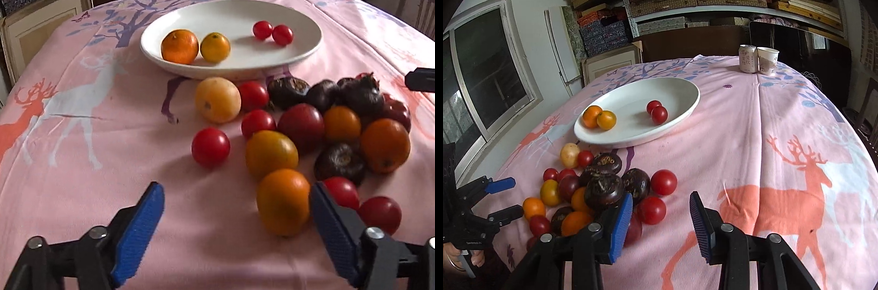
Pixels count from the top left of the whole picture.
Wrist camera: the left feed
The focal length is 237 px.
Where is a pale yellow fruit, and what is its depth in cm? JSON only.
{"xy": [217, 99], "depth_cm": 19.9}
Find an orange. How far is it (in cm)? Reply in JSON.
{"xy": [283, 201], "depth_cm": 12.5}
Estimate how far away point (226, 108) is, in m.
0.202
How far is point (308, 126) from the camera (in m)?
0.176
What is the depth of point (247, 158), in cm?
16.1
